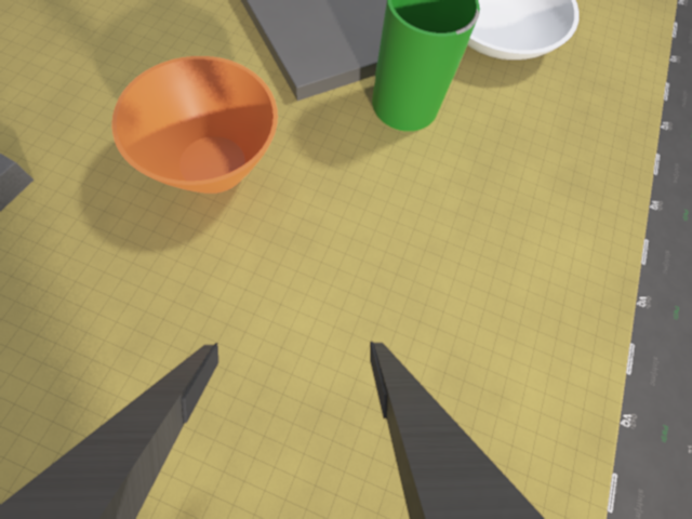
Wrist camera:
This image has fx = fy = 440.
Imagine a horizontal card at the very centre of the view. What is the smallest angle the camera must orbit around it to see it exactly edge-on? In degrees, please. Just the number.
67
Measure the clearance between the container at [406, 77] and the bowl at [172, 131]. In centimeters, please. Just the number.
7.5
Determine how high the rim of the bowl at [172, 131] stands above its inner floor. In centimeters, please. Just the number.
4.6
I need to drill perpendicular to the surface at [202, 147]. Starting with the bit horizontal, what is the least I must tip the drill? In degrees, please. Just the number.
90
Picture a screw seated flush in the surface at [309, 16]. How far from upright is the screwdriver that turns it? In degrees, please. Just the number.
0
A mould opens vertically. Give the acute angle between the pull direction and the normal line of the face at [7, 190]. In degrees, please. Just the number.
90
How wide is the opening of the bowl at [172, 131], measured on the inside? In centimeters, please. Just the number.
8.8
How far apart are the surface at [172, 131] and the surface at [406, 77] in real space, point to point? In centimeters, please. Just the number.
15.4
